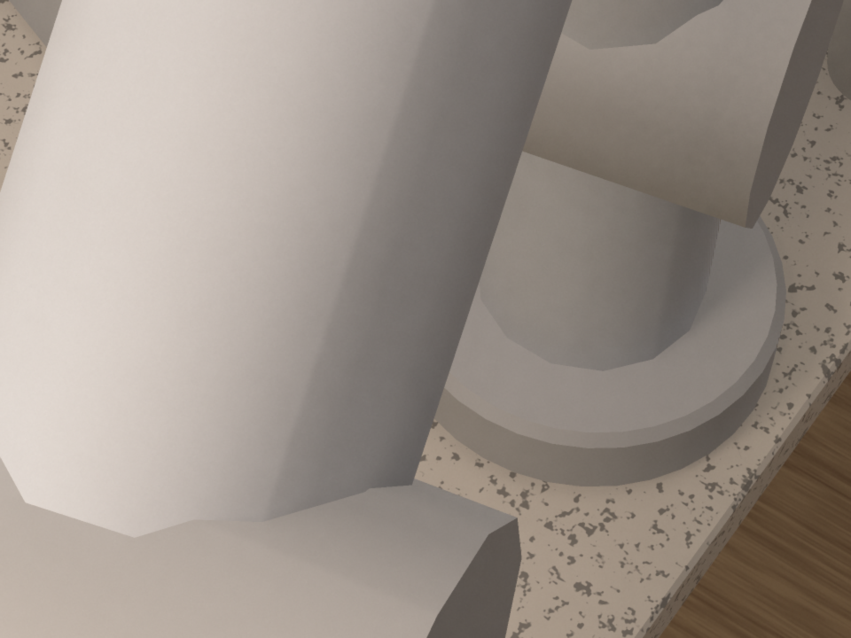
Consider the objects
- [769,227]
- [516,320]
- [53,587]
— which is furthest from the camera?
[769,227]

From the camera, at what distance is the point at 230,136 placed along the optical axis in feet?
1.165

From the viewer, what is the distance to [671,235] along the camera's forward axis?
0.745 meters

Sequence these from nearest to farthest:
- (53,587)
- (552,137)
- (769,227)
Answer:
(53,587) < (552,137) < (769,227)

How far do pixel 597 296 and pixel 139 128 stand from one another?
42.3 cm

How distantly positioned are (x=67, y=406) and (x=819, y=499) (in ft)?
5.045

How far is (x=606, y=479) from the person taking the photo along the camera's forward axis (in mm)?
811

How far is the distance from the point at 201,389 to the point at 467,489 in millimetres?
467

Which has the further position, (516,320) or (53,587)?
(516,320)

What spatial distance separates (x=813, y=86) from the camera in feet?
2.436

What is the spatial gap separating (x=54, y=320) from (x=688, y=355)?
1.552ft

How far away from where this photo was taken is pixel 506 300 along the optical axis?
796mm

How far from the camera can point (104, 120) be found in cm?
36.3

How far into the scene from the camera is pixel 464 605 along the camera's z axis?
14.65 inches

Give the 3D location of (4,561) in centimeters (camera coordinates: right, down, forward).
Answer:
(-6.6, 3.8, 35.3)

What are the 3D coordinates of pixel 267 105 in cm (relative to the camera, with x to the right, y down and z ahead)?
(-2.5, -3.4, 35.4)

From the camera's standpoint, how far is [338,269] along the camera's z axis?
359 millimetres

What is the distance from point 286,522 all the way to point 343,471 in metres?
0.014

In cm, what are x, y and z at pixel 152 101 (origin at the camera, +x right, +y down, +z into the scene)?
(-4.3, -3.5, 35.8)

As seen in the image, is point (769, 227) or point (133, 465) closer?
point (133, 465)

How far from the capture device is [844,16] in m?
0.889

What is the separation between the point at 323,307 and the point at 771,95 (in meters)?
0.315

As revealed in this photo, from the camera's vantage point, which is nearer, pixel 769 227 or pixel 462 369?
pixel 462 369
